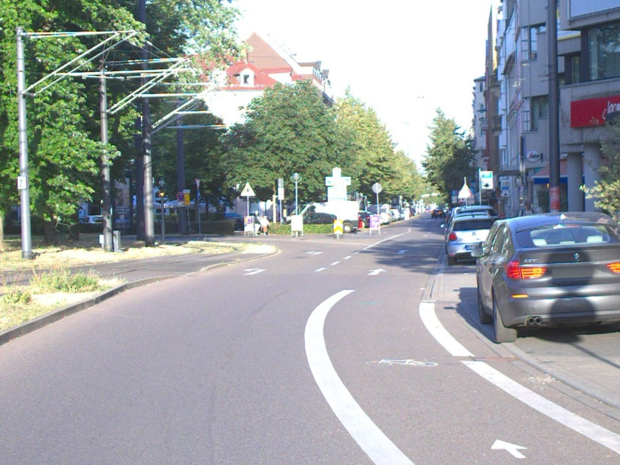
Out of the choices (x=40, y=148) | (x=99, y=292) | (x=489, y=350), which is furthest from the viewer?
(x=40, y=148)

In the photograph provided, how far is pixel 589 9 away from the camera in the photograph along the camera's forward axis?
58.7 metres

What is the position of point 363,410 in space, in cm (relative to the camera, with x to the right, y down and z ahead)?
(43, 142, 1388)

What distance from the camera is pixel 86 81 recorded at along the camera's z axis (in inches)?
2235

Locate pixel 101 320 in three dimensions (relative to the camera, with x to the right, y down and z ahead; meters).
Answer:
(-2.95, 1.23, 24.43)

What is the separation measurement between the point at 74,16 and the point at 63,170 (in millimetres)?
7236

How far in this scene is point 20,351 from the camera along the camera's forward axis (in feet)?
62.6

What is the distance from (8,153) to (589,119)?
64.0ft

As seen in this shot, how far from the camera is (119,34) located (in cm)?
5894

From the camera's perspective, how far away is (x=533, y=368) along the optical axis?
59.1 feet

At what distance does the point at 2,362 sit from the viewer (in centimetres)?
1781

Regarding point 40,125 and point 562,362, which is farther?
point 40,125

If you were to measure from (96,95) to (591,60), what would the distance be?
21.5 meters

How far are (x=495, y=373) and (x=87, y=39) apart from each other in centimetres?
4305

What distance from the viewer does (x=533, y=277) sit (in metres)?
20.8

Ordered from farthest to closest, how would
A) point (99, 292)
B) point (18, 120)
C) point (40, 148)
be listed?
point (18, 120)
point (40, 148)
point (99, 292)

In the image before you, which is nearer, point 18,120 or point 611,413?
point 611,413

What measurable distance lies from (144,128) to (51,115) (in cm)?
1128

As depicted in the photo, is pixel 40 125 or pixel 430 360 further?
pixel 40 125

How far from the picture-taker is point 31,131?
185 ft

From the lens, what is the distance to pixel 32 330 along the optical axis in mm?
22050

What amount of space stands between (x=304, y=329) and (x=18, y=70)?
1366 inches

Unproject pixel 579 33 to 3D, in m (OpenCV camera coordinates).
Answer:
(10.69, -7.85, 68.79)
